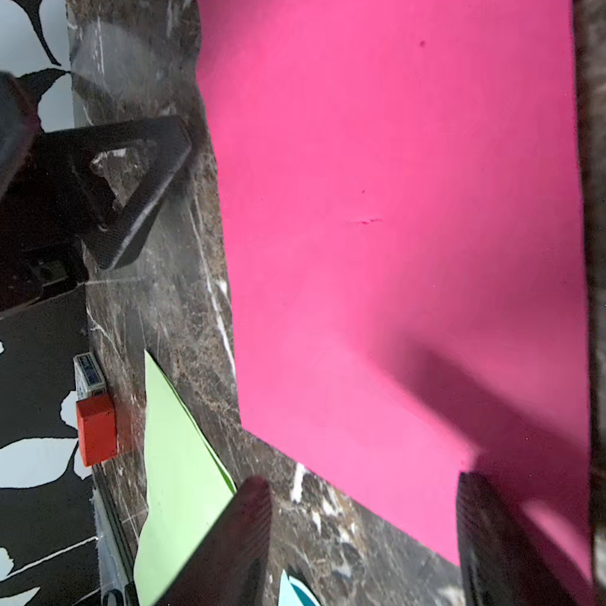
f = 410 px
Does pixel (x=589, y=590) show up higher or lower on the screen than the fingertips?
In the picture, pixel (x=589, y=590) appears lower than the fingertips.
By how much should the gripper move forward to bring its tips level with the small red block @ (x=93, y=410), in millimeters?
231 millimeters.
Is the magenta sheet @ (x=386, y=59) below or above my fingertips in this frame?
The magenta sheet @ (x=386, y=59) appears above the fingertips in the frame.
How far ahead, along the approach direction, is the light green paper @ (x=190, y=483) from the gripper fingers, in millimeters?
Roughly 100 millimeters.
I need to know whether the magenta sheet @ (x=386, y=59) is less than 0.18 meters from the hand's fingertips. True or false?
True.
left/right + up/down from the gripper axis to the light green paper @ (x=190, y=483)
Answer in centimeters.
It's 10 centimeters left and 14 centimeters down in the gripper's frame.
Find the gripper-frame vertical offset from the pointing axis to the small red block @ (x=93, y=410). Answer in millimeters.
The up/down offset of the small red block @ (x=93, y=410) from the tool axis, in the end effector's frame, is 216 millimeters down.
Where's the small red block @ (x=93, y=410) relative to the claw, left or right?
Easy: left.
